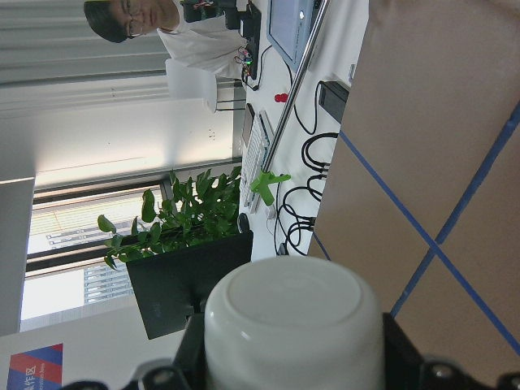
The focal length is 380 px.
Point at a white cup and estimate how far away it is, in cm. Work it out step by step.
Pixel: (293, 321)
Opposite edges: (205, 322), (381, 322)
Apparent size = 381 - 205 = 176 px
Actual size ≈ 5.5 cm
Depth = focal length × actual size / apparent size = 380 × 5.5 / 176 = 11.9 cm
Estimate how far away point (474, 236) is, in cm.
38.1
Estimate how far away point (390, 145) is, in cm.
48.1
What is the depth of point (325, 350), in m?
0.103
